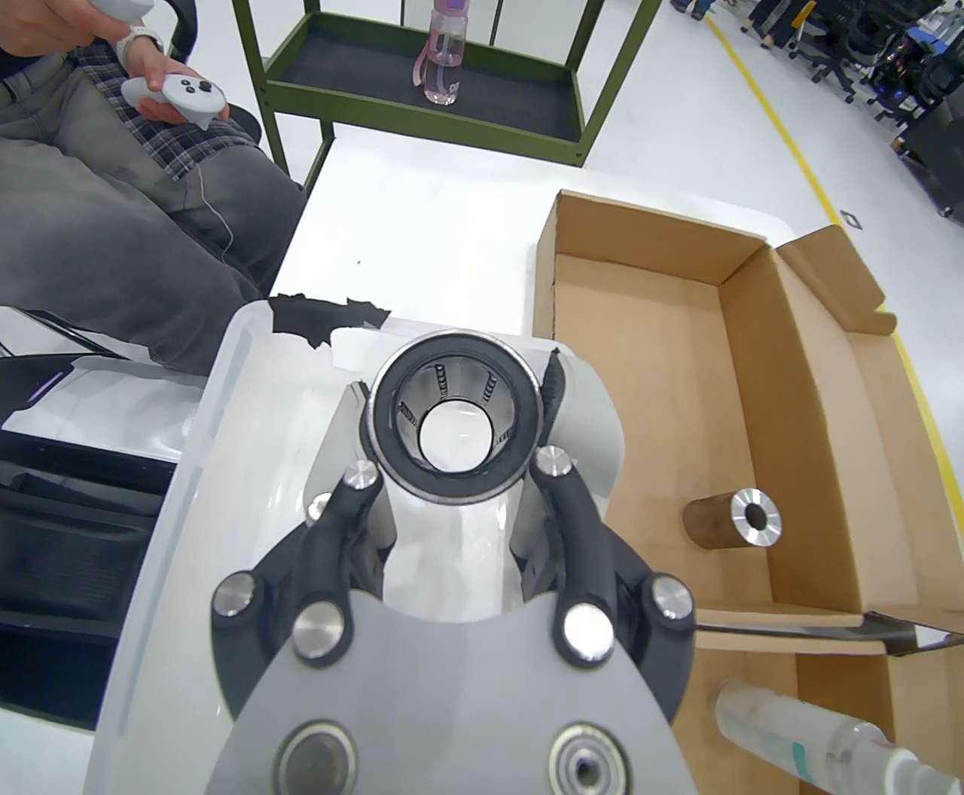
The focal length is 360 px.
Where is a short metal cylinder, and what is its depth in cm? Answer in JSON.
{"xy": [734, 519], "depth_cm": 22.8}
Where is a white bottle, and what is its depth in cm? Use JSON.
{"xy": [798, 741], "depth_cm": 16.2}
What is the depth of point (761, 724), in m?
0.185
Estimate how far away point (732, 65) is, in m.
2.181
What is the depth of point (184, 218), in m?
0.460
